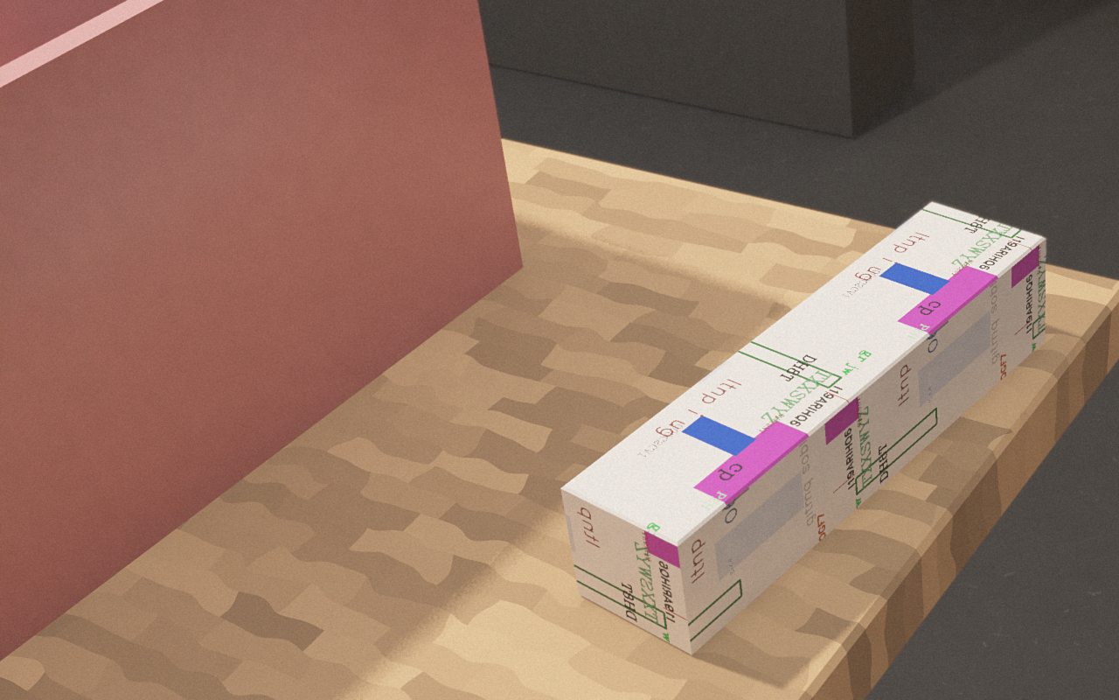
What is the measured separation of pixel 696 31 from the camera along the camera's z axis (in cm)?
222.8

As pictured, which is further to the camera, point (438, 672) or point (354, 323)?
point (354, 323)

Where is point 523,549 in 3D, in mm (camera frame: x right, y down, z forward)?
(-12, 63, 609)

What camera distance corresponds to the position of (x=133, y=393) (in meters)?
0.611

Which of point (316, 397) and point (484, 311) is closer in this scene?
point (316, 397)

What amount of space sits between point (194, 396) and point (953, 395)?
24.8cm

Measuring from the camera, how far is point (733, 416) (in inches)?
22.82

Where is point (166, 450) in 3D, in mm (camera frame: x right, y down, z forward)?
(-129, 33, 629)

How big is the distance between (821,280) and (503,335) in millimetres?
119

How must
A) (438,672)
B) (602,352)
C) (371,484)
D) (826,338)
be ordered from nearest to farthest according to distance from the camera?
(438,672), (826,338), (371,484), (602,352)

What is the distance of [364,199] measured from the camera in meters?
0.668

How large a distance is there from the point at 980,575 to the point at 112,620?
3.539 feet

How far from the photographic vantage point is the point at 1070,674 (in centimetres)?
146.4

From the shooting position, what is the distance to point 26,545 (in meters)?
0.594

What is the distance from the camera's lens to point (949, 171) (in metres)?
2.096

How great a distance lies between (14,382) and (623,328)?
0.748 feet

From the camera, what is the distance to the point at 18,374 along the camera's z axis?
0.574 meters
